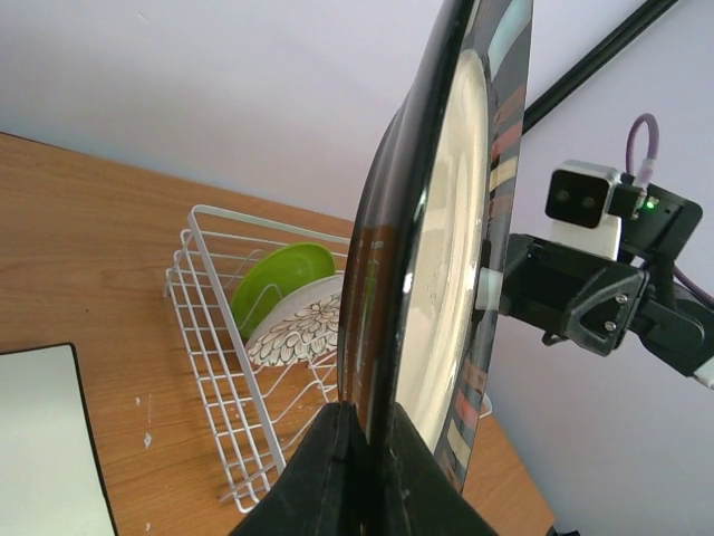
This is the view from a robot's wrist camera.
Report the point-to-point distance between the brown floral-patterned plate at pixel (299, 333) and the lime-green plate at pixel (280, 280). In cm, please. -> 6.8 cm.
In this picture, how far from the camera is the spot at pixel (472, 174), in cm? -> 19.3 cm.
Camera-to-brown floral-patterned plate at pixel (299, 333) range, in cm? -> 50.0 cm.
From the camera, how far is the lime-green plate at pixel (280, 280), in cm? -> 52.1 cm.
